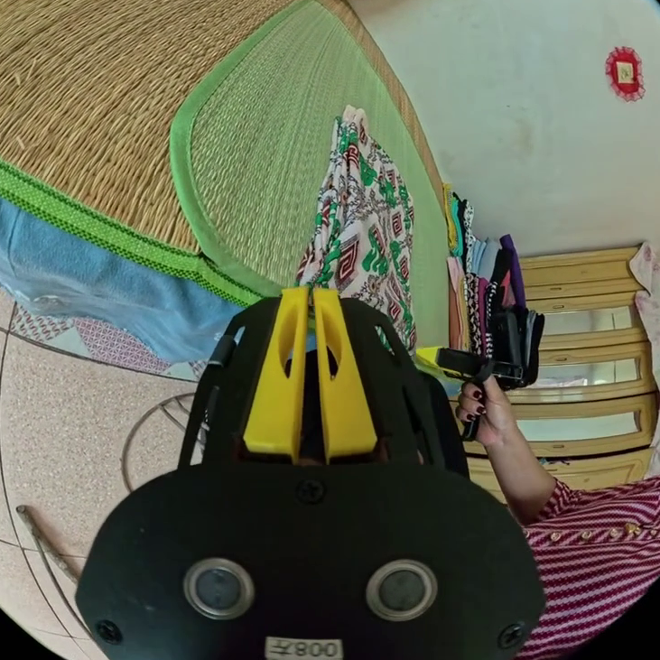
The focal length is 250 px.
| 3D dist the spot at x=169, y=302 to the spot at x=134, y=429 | 74 cm |
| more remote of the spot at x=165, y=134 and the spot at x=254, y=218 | the spot at x=254, y=218 |
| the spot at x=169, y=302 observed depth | 17 cm |
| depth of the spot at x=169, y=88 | 12 cm |
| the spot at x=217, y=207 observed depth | 17 cm |
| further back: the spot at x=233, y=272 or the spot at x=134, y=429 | the spot at x=134, y=429 |
